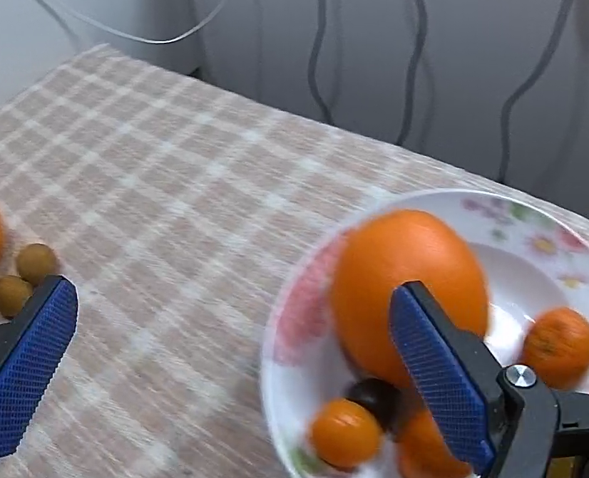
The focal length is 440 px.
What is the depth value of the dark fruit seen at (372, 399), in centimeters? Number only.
17
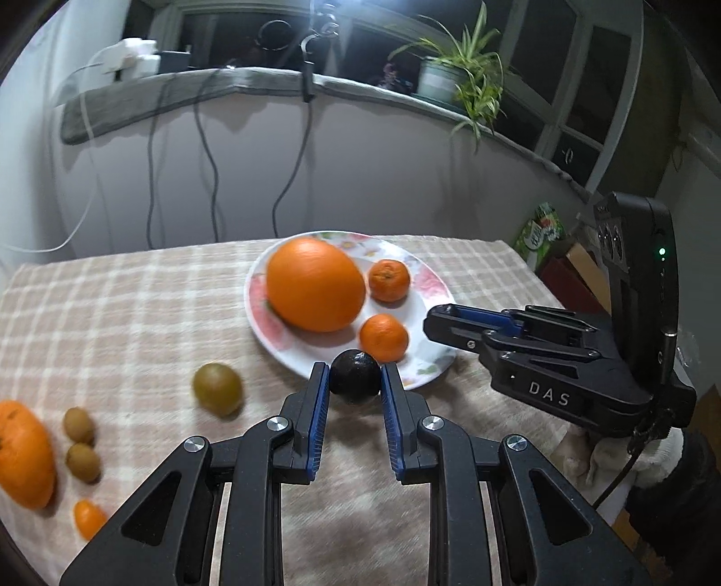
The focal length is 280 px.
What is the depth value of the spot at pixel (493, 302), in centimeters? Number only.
32
